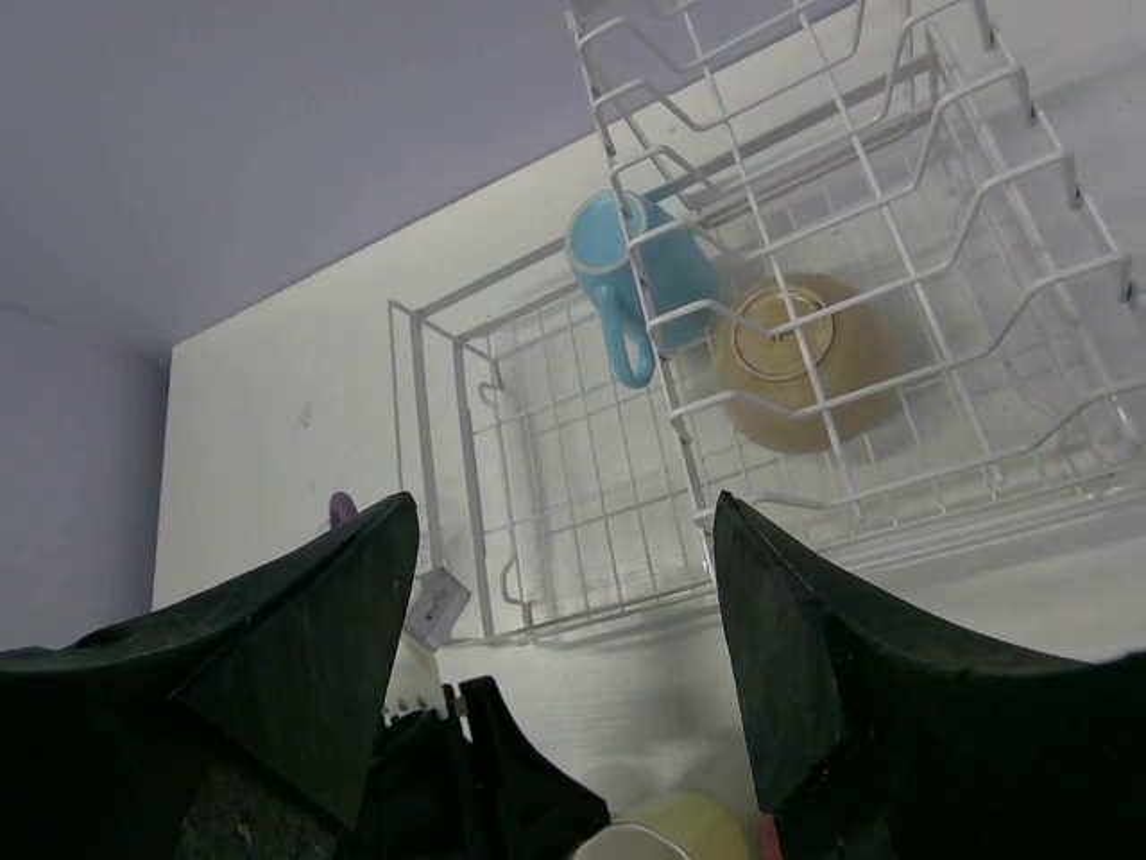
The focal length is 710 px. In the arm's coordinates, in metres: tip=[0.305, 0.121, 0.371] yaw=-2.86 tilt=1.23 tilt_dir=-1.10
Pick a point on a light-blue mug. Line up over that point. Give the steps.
Light-blue mug: at (683, 276)
Going straight down, the gripper lands at: (859, 603)
Offset right in the image ≈ -0.071 m
Offset up in the image ≈ 0.204 m
Image right, in the arm's axes = (cos(yaw), sin(yaw)) = (cos(-2.86), sin(-2.86)) = (-0.961, -0.278)
Image up, in the arm's axes = (-sin(yaw), cos(yaw)) = (0.278, -0.961)
Move = offset right × image right + offset up × image up = -0.071 × (-0.961, -0.278) + 0.204 × (0.278, -0.961) = (0.125, -0.176) m
New position = tip + move = (0.305, 0.121) + (0.125, -0.176) = (0.430, -0.055) m
Length of the move = √(0.125² + (-0.176)²) = 0.216 m
Lined up already (within 0.02 m)? 0.216 ≥ 0.02, so no
